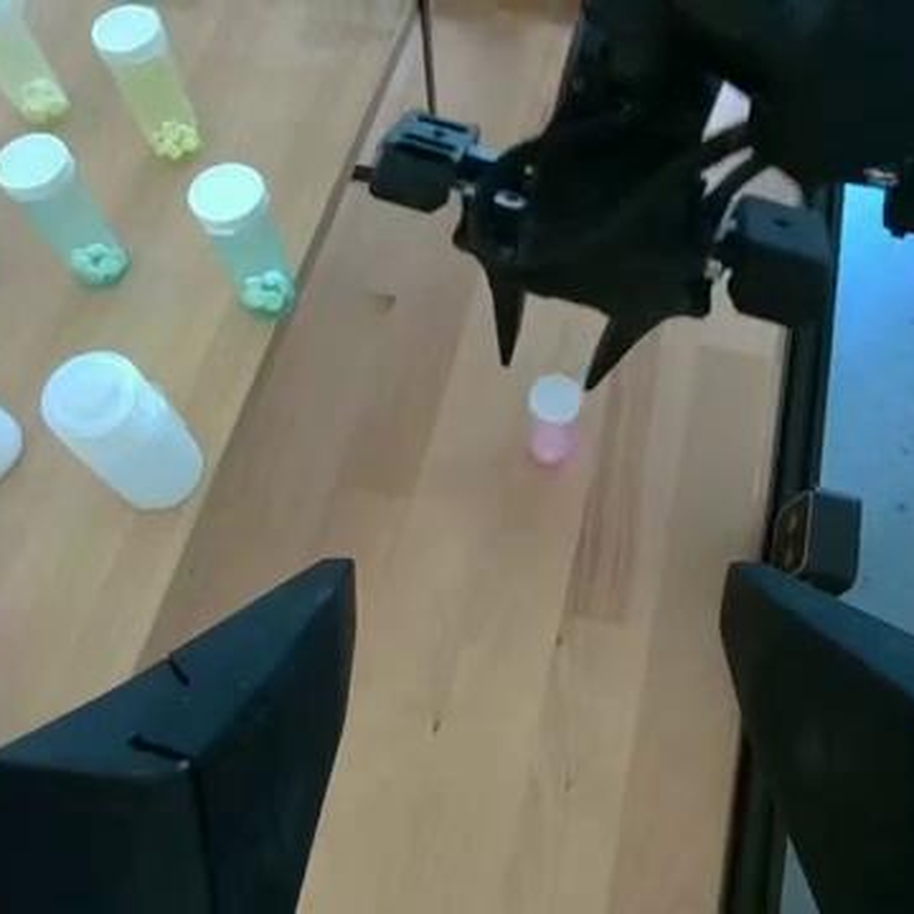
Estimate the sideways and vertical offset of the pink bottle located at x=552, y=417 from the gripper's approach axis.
Right 3.2 centimeters; down 6.2 centimeters.
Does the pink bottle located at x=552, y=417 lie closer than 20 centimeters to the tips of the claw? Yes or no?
No.
